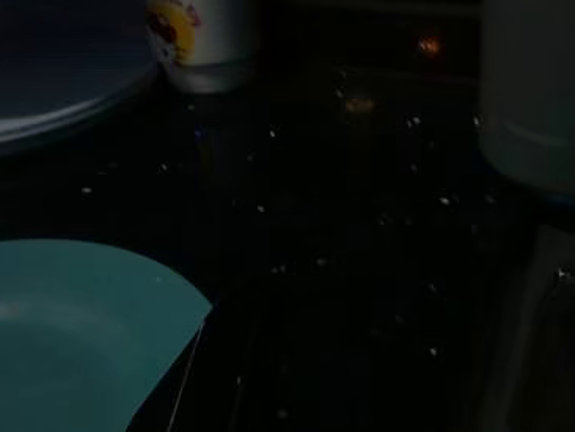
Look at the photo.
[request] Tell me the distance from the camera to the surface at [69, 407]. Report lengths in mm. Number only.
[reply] 232
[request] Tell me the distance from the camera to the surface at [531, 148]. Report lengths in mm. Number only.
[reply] 319
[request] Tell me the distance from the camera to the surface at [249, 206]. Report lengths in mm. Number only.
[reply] 342
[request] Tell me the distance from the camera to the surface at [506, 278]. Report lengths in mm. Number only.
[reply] 282
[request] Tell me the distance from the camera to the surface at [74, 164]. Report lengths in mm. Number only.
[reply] 398
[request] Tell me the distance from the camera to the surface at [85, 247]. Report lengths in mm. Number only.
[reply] 281
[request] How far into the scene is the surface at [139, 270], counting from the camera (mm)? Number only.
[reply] 265
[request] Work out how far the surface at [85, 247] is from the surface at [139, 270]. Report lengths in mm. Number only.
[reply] 31
